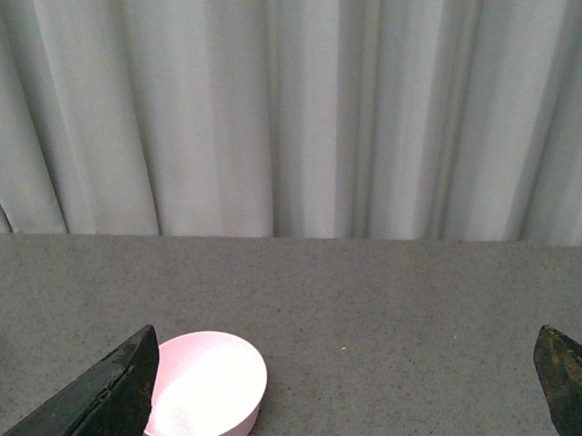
> The bowl at column 207, row 390 vs the spot at pixel column 513, row 31: is the first one farther from the camera? Return a boolean.
false
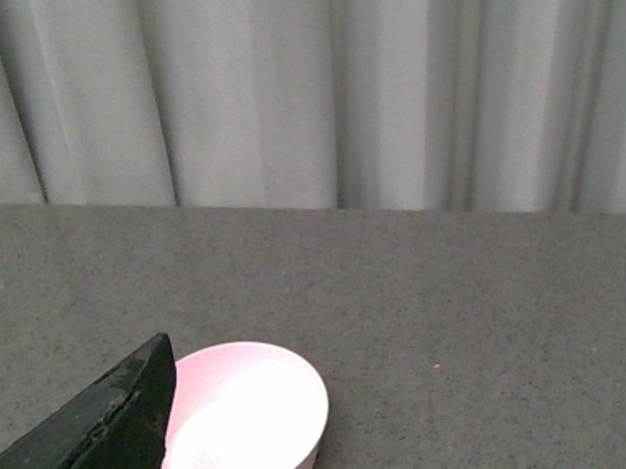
> The bowl at column 244, row 433 vs the spot at pixel column 326, row 102: is the first one farther from the camera? Return a boolean.
false
